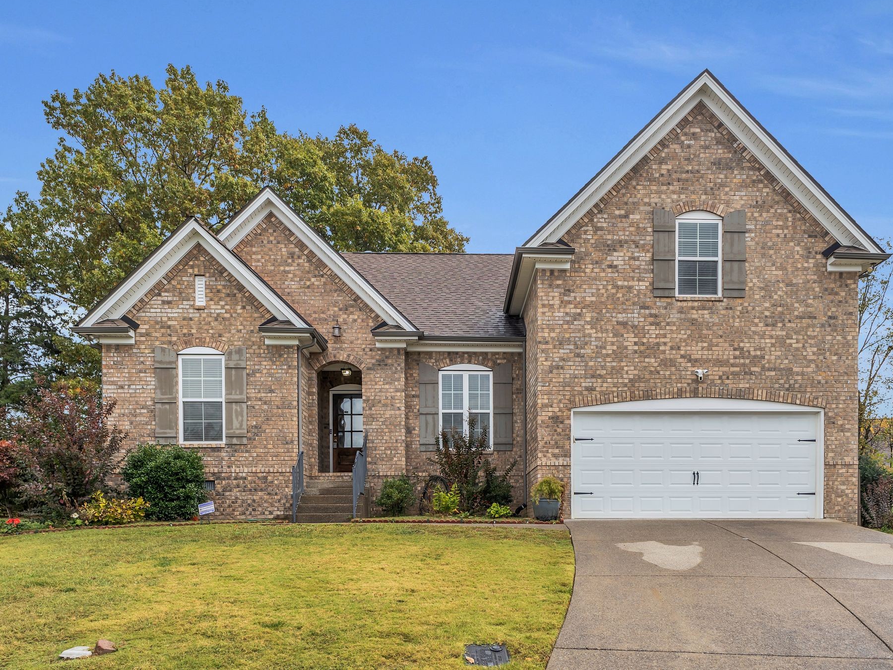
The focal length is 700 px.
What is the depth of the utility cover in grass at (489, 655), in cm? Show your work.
Opposite edges: (463, 654), (509, 655)
Real size ≈ 38.7 cm
Apparent size = √((509 − 463)² + (655 − 654)²) = 46 px
Depth = focal length × real size ÷ apparent size = 700 × 38.7 ÷ 46 = 588.9 cm
